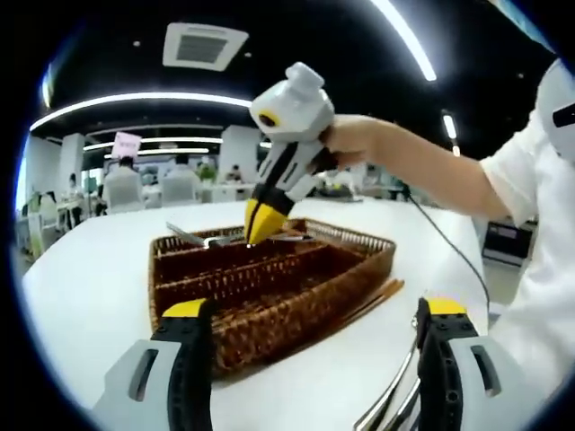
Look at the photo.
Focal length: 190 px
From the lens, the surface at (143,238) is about 36 cm away.
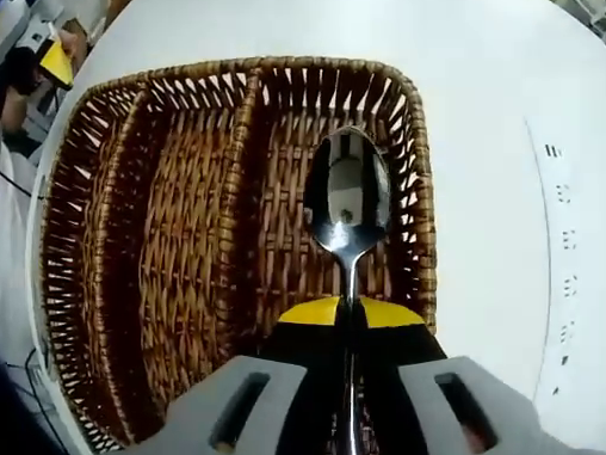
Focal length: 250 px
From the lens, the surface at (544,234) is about 12 cm away.
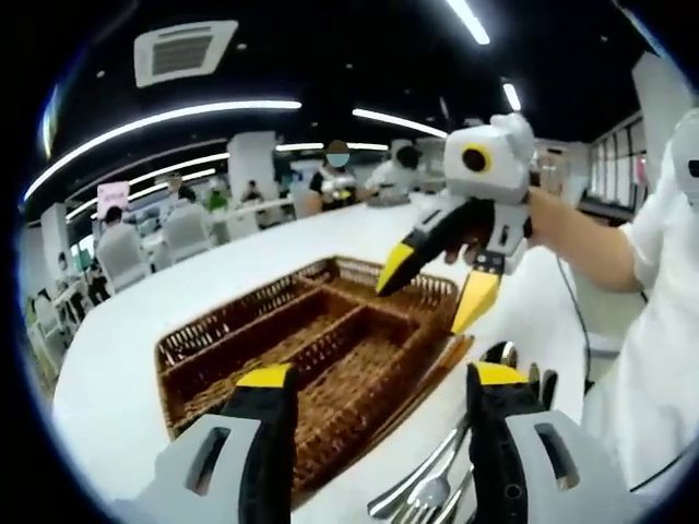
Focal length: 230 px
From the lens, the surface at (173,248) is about 146 cm away.
